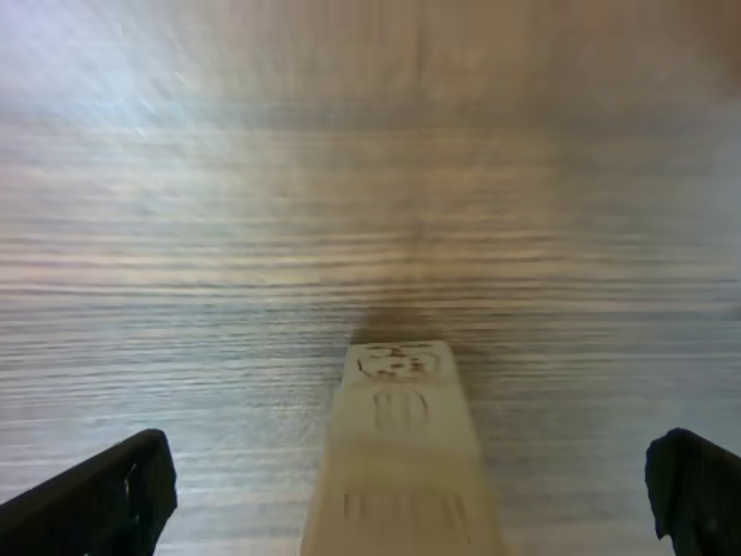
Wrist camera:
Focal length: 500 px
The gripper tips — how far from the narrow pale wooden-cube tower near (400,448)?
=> approximately 0.5 cm
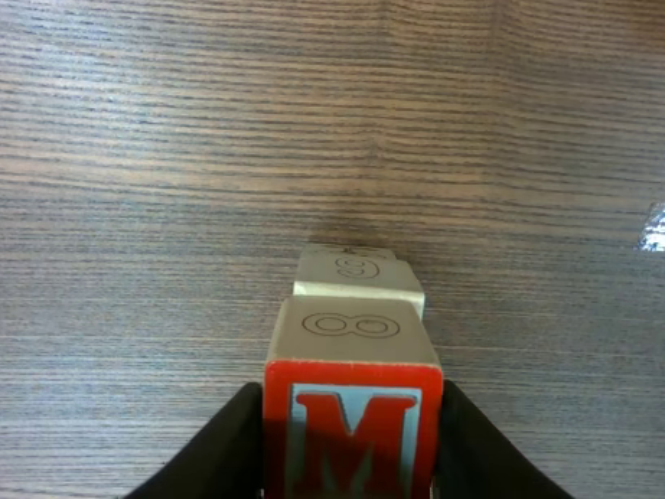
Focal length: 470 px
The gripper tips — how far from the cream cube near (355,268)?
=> approximately 4.1 cm
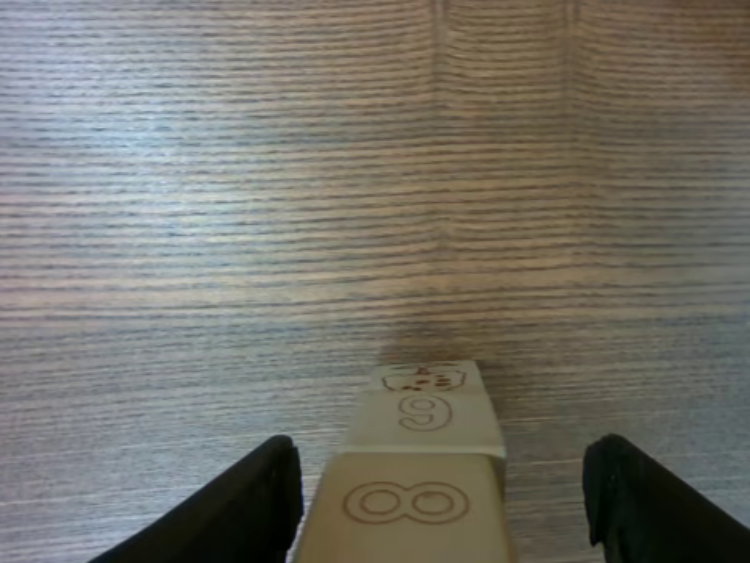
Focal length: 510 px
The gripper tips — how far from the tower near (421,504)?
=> approximately 1.5 cm
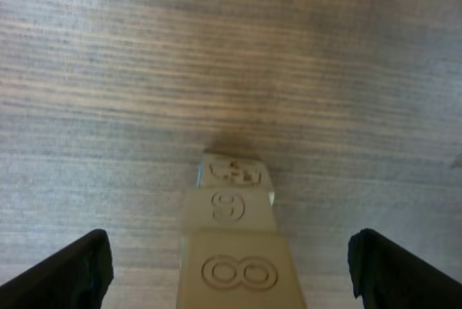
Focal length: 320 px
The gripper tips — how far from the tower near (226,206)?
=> approximately 1.6 cm
